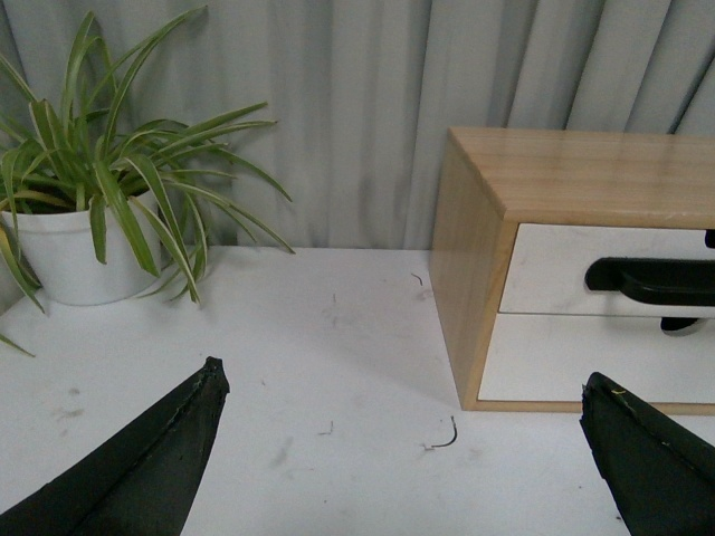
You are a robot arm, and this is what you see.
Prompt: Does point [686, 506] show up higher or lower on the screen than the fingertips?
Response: lower

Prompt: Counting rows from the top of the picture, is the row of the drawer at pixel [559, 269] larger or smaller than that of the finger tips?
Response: smaller

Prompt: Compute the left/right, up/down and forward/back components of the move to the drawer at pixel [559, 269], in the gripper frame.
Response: right 14.7 centimeters, down 9.8 centimeters, forward 22.0 centimeters

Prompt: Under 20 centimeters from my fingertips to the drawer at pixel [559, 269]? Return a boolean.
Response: false

